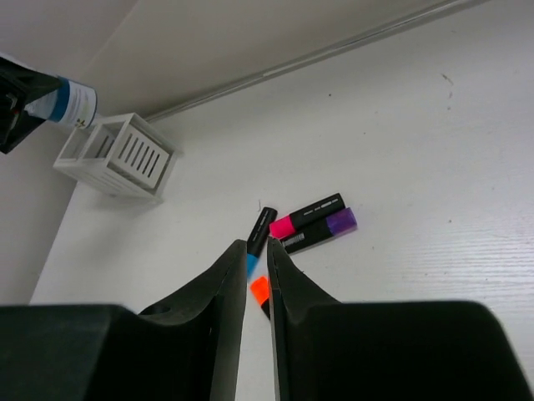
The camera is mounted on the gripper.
Prompt: How much do the fingers need to go left or right to get in line with the held cylinder seen at x=73, y=101 in meters?
Response: 0.262 m left

Prompt: How far sideways must you move the gripper to be aligned with the markers seen at x=304, y=216 in meters?
Response: 0.053 m right

Prompt: Distance from the jaw tips to the held cylinder seen at x=73, y=101 along the approach axis in meters?
Response: 0.317 m

